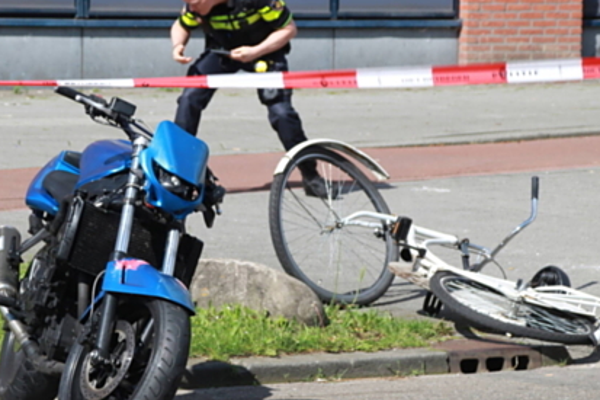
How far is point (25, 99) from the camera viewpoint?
37617mm

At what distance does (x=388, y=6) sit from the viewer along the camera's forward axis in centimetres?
4286

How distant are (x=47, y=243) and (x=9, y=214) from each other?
9.31 meters

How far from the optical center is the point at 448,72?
783 inches

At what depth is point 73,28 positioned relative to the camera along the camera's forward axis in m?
39.9

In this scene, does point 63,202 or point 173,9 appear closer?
point 63,202

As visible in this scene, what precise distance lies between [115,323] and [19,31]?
2879 centimetres

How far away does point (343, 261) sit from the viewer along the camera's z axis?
16.6 metres

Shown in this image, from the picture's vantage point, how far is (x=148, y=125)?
3031cm

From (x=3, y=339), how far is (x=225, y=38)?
788cm

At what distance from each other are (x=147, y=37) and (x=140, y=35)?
0.10 meters

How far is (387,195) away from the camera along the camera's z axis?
910 inches

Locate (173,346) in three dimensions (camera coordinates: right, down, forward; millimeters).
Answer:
(-423, 491, 10476)

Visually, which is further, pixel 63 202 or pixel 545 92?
pixel 545 92

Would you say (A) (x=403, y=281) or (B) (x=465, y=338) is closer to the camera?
(B) (x=465, y=338)

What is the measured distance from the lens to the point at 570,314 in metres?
14.9

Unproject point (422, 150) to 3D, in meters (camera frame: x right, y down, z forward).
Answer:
(1.13, -0.46, 28.94)

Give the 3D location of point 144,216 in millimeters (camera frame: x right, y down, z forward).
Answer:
(-556, 57, 11207)

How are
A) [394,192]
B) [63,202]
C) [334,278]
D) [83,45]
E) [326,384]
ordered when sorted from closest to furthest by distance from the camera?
[63,202] → [326,384] → [334,278] → [394,192] → [83,45]

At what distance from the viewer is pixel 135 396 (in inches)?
414

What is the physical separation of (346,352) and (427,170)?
11.7 meters

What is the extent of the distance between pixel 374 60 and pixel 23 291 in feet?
101

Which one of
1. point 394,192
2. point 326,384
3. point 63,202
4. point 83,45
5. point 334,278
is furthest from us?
point 83,45
